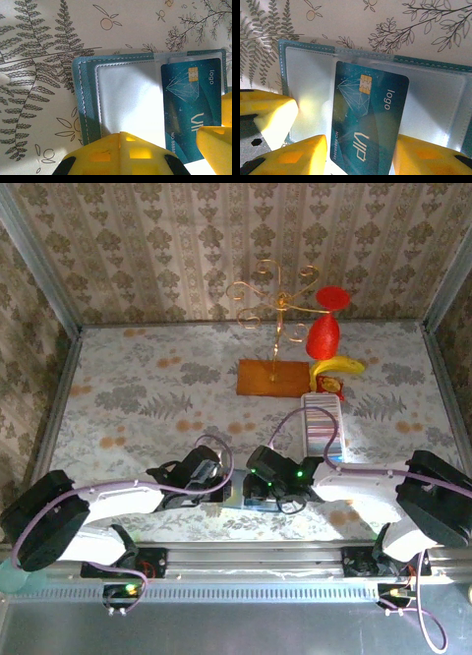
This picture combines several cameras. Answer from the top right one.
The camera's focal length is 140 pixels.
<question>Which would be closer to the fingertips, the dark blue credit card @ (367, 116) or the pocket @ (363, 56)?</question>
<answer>the dark blue credit card</answer>
